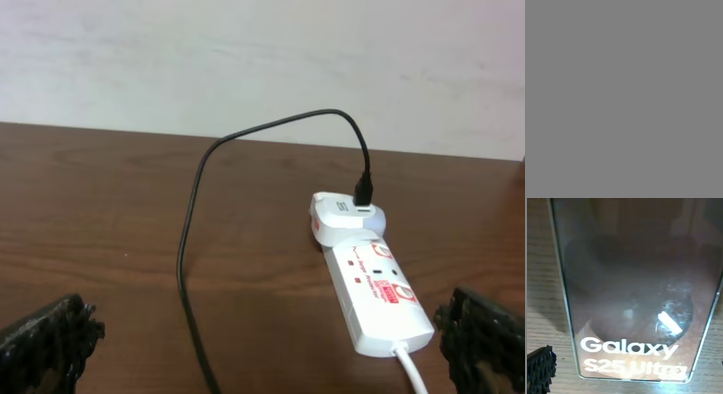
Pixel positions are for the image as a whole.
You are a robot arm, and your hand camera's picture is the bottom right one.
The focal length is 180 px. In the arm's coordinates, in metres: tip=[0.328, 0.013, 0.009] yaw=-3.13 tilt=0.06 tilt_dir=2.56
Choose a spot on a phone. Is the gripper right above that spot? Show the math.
Phone: pixel (642, 279)
Where the gripper would land: (641, 344)
Gap right in the image ~ 0.000 m
Gap up in the image ~ 0.042 m
Image right, in the arm's axes = (cos(yaw), sin(yaw)) = (cos(-3.13), sin(-3.13)) = (-1.000, -0.012)
Image up, in the arm's axes = (-sin(yaw), cos(yaw)) = (0.012, -1.000)
Move = gap right * image right + gap up * image up = 0.000 * (-1.000, -0.012) + 0.042 * (0.012, -1.000) = (0.001, -0.042) m
Goal = tip + move = (0.328, 0.013) + (0.001, -0.042) = (0.329, -0.029) m
Distance to move = sqrt(0.001**2 + (-0.042)**2) = 0.042 m
Lined up (within 0.02 m)? 0.042 >= 0.02, so no
